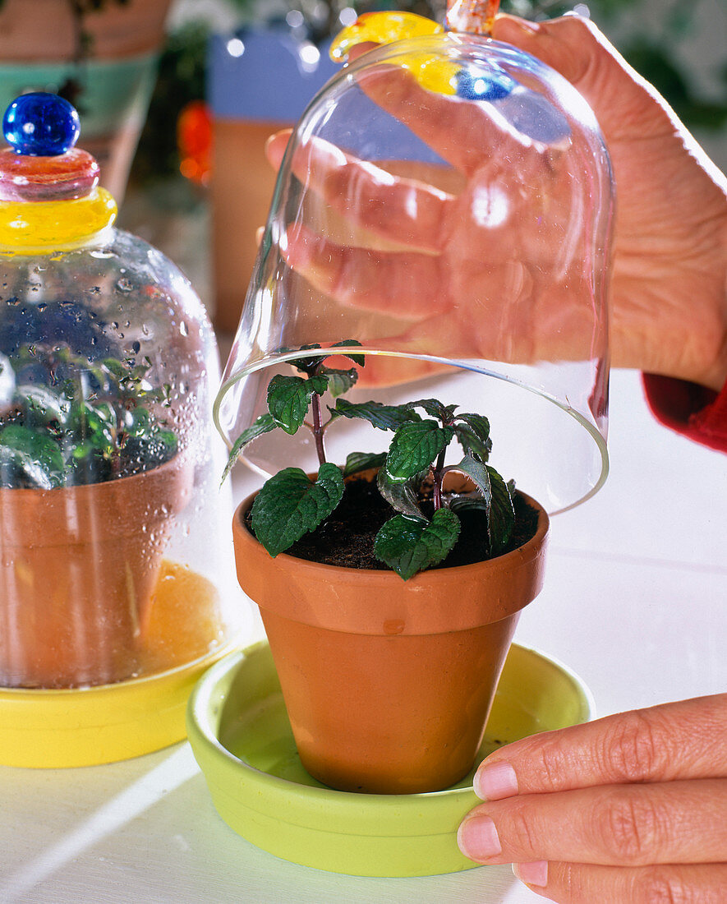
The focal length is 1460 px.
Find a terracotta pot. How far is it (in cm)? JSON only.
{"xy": [388, 659], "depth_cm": 42.9}
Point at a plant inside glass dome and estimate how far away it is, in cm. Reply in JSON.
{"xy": [396, 489], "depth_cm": 43.7}
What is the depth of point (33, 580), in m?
0.479
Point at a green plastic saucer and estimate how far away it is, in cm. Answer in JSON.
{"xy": [347, 818], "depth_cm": 42.1}
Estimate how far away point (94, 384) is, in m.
0.492
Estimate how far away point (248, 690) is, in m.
0.498
